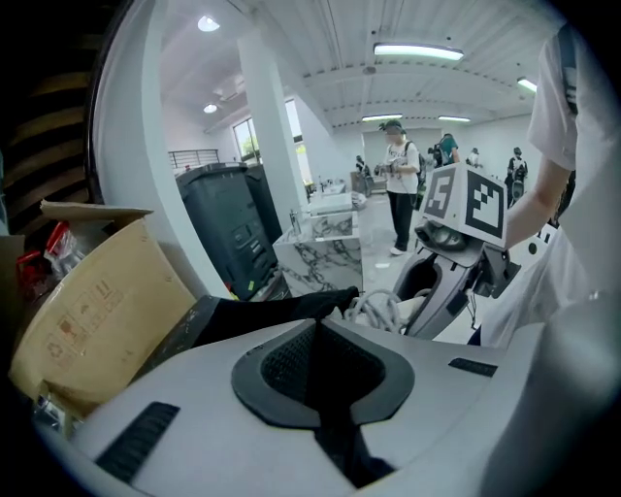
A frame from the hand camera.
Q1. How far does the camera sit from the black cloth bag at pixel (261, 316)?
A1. 31.3 centimetres

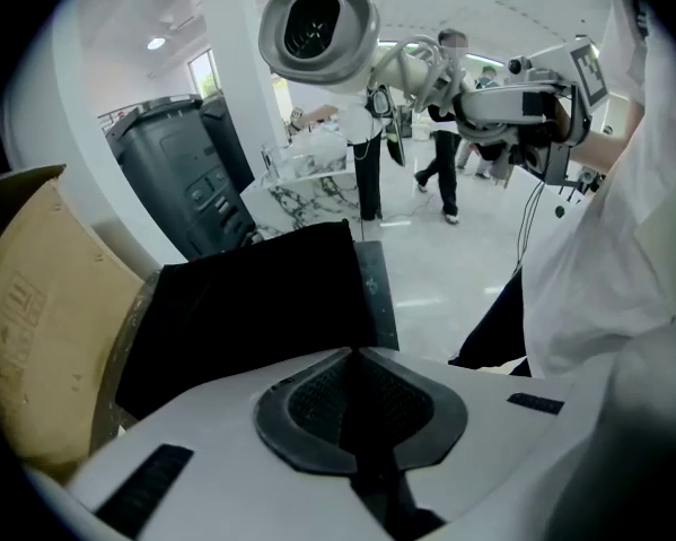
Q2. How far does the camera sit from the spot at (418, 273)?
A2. 111.0 centimetres

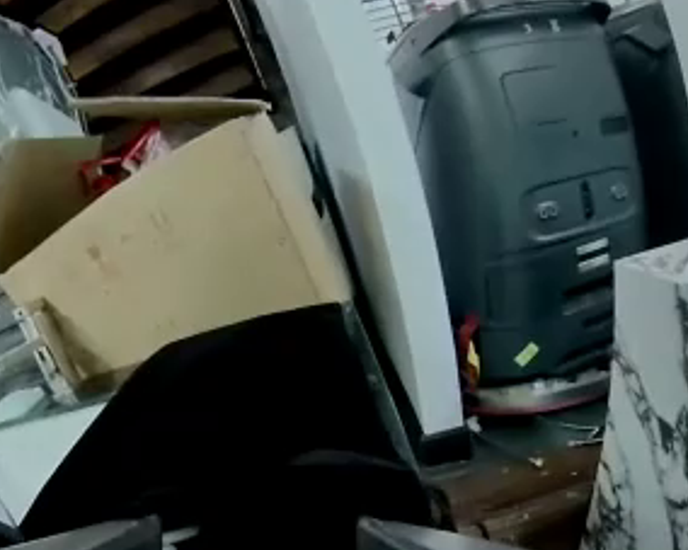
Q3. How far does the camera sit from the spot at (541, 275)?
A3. 87.8 centimetres

